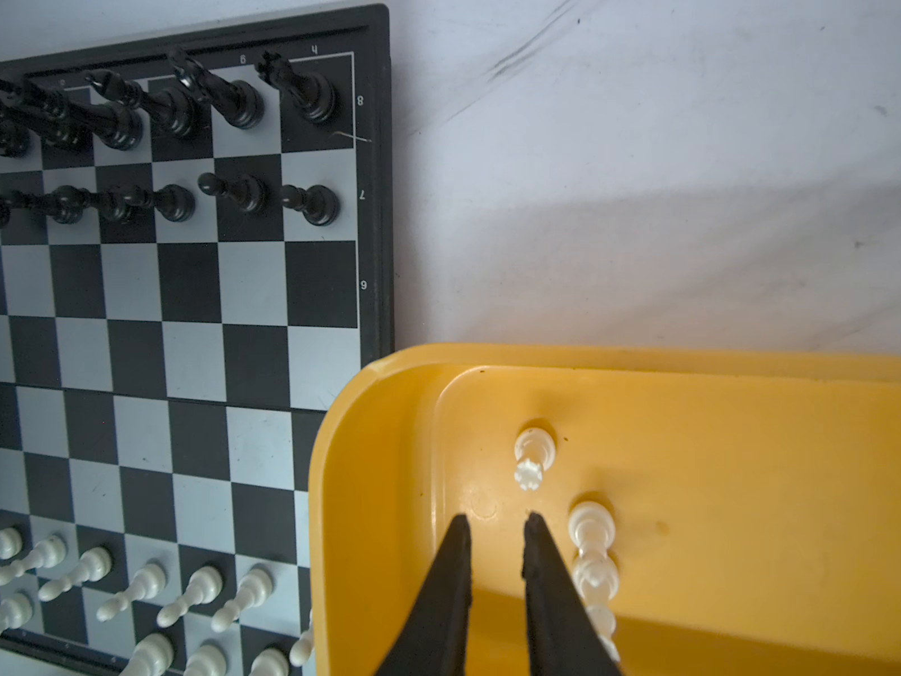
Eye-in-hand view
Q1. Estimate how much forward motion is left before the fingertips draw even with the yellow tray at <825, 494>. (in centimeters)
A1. Around 4.0 cm to go.

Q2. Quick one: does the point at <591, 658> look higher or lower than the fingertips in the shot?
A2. In the shot, the point at <591, 658> appears lower than the fingertips.

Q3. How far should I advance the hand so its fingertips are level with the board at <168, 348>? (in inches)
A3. Something like 4.0 in.

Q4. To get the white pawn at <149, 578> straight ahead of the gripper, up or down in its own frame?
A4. To aim directly at the white pawn at <149, 578>, the end effector must shift, in its own frame, down.

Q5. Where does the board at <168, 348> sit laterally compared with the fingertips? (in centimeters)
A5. It comes to 15.9 cm to the left.

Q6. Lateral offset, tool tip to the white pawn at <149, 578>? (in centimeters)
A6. Estimate: 17.6 cm to the left.

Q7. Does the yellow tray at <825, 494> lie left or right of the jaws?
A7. From what I can see, right.

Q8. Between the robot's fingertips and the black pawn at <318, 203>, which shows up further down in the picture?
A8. In the picture, the robot's fingertips appear further down.

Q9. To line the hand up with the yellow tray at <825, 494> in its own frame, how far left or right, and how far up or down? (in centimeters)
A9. Move the gripper 13.1 cm to the right and 3.5 cm down.

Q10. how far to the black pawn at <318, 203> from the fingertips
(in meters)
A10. The gap is 0.133 m.

